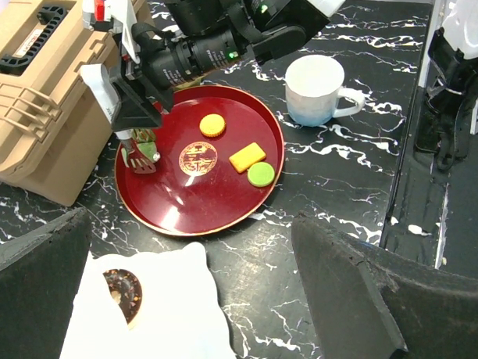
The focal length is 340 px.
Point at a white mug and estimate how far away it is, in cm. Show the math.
Location: (315, 73)
Edges: (311, 56), (331, 118)
Size in pixels = √((331 − 311)² + (118 − 56)²) = 65 px
Physical size ≈ 10.7 cm
Distance from the camera = focal length × physical size ÷ size in pixels = 340 × 10.7 ÷ 65 = 56.0 cm
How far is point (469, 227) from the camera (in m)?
0.460
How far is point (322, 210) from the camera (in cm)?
51.9
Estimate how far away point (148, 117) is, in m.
0.442
